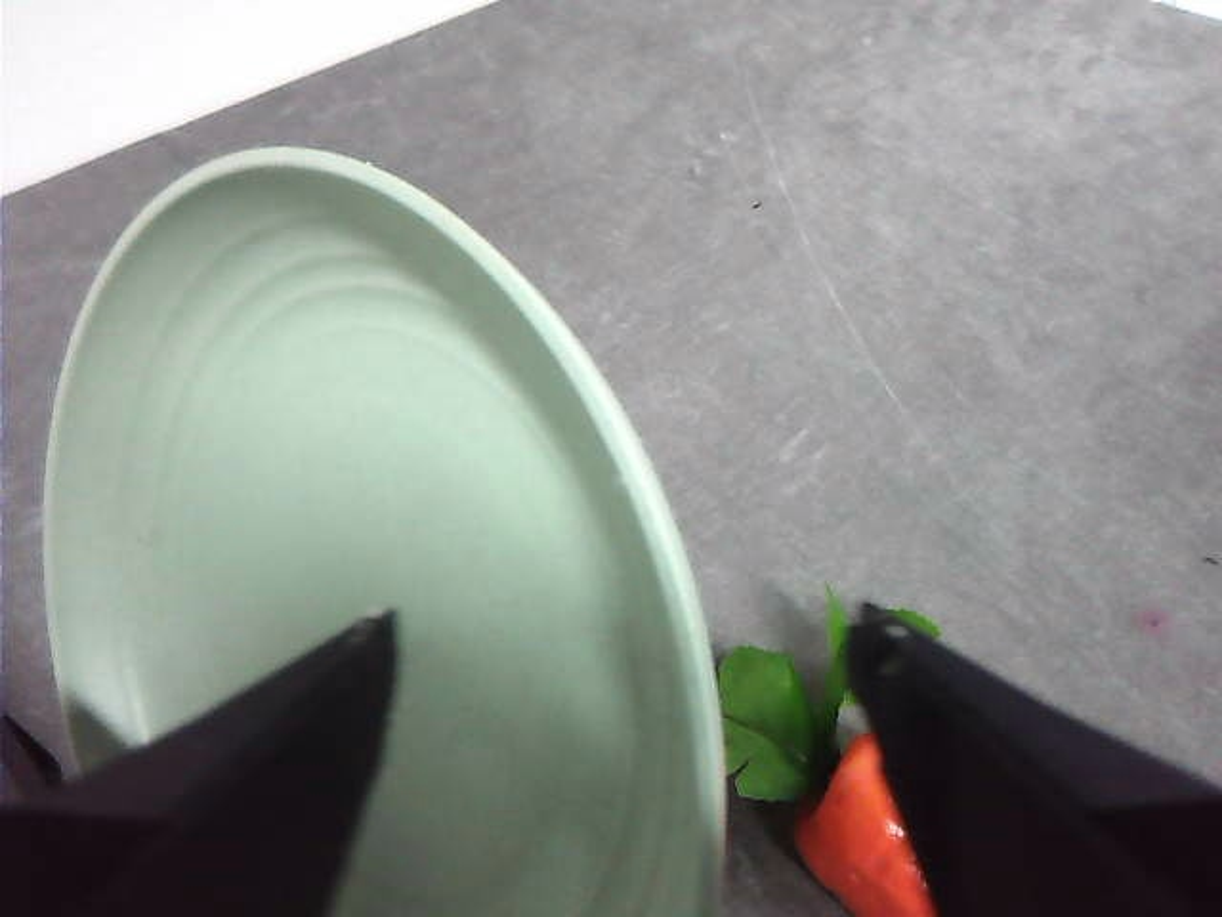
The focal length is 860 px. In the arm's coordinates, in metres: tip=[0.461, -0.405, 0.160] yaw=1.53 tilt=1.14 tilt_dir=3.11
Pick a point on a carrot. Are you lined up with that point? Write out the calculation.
Carrot: pixel (860, 853)
Going straight down, the gripper lands at: (628, 694)
Error right in the image: about 0.054 m
Error up in the image: about 0.008 m, after correcting for the viewing angle (in raw pixels, the point is below the landing spot)
Image right, in the arm's axes = (cos(yaw), sin(yaw)) = (cos(1.53), sin(1.53)) = (0.041, 0.999)
Image up, in the arm's axes = (-sin(yaw), cos(yaw)) = (-0.999, 0.041)
Move = error right * image right + error up * image up = 0.054 * (0.041, 0.999) + 0.008 * (-0.999, 0.041) = (-0.006, 0.054) m
Target = tip + move = (0.461, -0.405) + (-0.006, 0.054) = (0.455, -0.351) m
Length of the move = sqrt((-0.006)^2 + 0.054^2) = 0.054 m
Lined up (within 0.02 m)? 0.054 >= 0.02, so no
